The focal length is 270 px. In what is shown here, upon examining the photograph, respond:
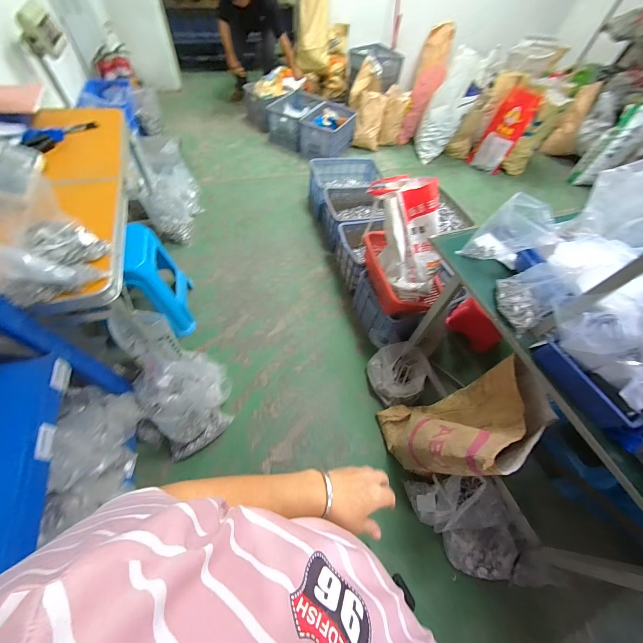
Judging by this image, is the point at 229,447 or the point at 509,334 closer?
the point at 509,334

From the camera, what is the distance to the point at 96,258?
836 mm

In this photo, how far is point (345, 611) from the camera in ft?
0.549

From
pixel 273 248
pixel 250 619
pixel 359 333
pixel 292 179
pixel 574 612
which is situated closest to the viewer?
pixel 250 619

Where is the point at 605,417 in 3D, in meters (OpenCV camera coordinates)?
(0.664, 0.225, 0.634)

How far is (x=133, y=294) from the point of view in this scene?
1.400 meters

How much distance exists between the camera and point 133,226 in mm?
1143

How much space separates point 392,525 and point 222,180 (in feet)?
8.273

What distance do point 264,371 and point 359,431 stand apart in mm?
559

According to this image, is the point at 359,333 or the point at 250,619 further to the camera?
the point at 359,333

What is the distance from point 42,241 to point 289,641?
3.536ft

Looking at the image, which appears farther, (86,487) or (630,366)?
(86,487)

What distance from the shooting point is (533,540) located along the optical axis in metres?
0.972

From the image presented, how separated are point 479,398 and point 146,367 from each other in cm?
132.3

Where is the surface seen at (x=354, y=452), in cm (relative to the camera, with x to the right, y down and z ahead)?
(14.6, 58.7, 121.4)

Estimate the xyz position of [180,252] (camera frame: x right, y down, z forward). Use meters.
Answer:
(-0.916, -0.447, 1.763)

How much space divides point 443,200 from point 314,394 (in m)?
1.684

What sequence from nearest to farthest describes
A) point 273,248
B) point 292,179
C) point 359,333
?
point 359,333, point 273,248, point 292,179

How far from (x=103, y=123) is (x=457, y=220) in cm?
204.8

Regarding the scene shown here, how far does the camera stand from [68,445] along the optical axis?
34.61 inches

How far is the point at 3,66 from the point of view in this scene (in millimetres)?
1412

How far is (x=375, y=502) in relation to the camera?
13.32 inches

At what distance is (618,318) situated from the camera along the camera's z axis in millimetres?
661
